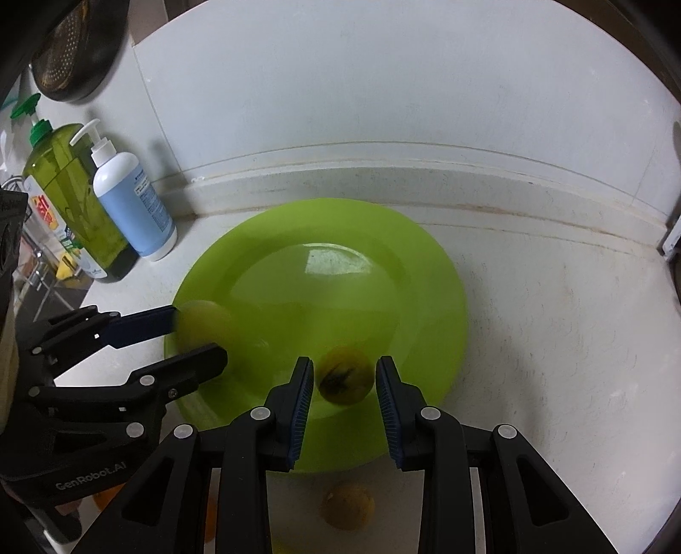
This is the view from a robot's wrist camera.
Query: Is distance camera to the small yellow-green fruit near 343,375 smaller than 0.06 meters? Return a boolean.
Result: False
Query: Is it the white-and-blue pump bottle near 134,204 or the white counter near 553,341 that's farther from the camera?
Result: white-and-blue pump bottle
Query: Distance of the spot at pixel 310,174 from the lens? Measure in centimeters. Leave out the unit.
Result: 23.9
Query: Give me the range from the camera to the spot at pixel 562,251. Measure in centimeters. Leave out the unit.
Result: 19.9
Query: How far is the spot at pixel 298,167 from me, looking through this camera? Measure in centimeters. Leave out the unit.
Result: 24.0
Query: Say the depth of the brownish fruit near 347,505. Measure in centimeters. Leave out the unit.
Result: 9.7
